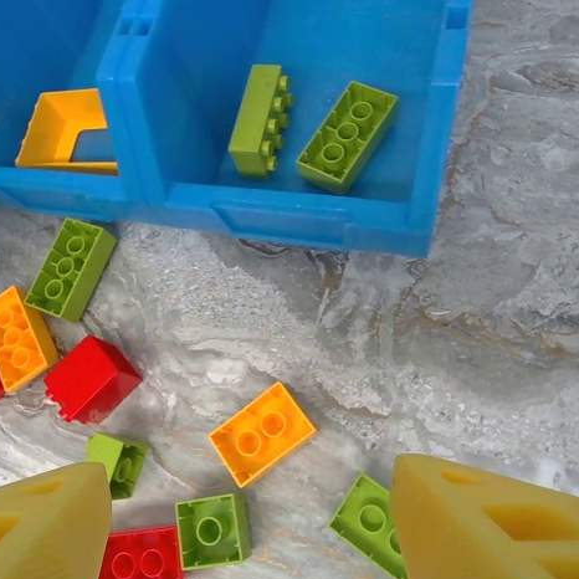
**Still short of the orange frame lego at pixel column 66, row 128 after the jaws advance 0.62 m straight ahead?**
nope

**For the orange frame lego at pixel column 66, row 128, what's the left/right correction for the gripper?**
Lining my fingers up with the orange frame lego at pixel column 66, row 128 takes a sideways move of 0.134 m to the left.

